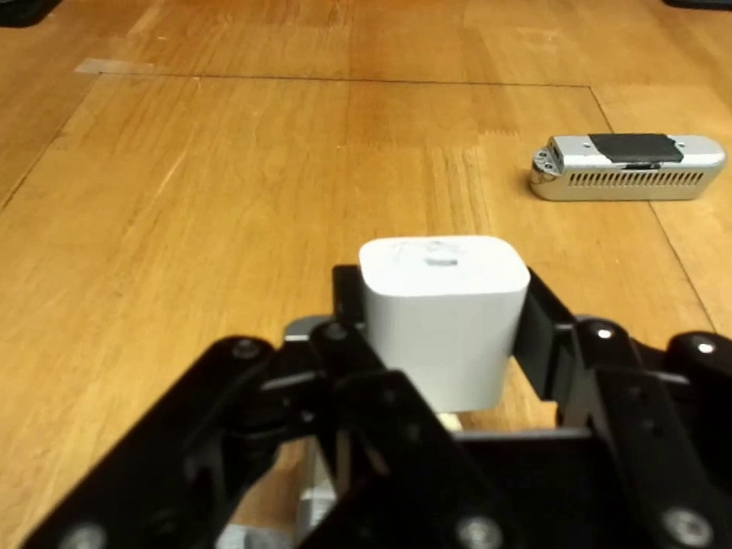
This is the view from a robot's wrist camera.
i need the depth for point <679, 247>
No need to be exact. Tell me briefly.
It's about 275 millimetres away.
Looking at this photo, what's the depth of point <383, 123>? No need to be exact. Tell me briefly.
About 345 millimetres.
how far is it point <362, 437> to point <596, 201>
No need to be exact. Tell me briefly.
Around 250 millimetres.
camera to point <148, 329> distance pls
No need to be exact. Tell me briefly.
Around 223 millimetres.
Is point <609, 279> or is point <362, 437> the farther one from the camera? Tell me briefly.
That's point <609, 279>.
